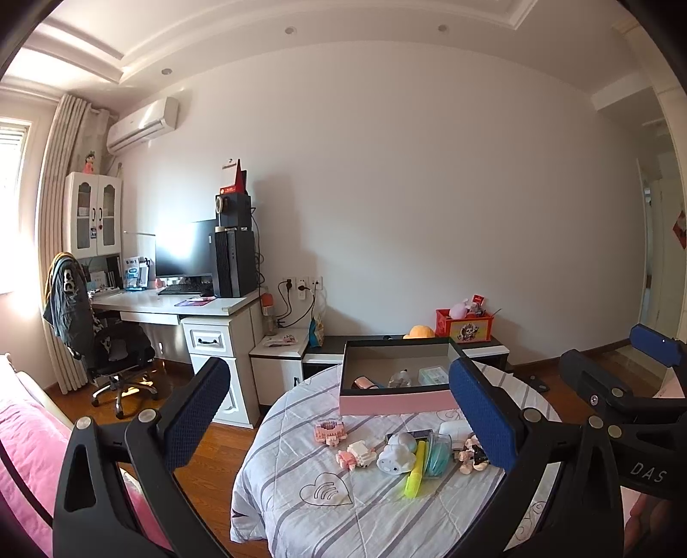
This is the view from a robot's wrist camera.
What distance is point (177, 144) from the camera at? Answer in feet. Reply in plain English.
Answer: 5.3 feet, roughly.
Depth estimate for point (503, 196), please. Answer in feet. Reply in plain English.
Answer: I'd say 5.0 feet.
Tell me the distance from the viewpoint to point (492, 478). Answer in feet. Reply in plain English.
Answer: I'd say 0.8 feet.
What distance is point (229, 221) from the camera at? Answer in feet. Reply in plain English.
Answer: I'd estimate 4.5 feet.
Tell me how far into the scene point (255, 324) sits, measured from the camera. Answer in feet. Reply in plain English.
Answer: Somewhere near 4.9 feet.
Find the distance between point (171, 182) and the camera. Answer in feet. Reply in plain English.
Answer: Estimated at 5.5 feet.
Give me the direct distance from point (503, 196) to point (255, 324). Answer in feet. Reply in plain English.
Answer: roughly 6.0 feet
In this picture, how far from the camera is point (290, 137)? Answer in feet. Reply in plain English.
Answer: The camera is 5.2 feet from point (290, 137).
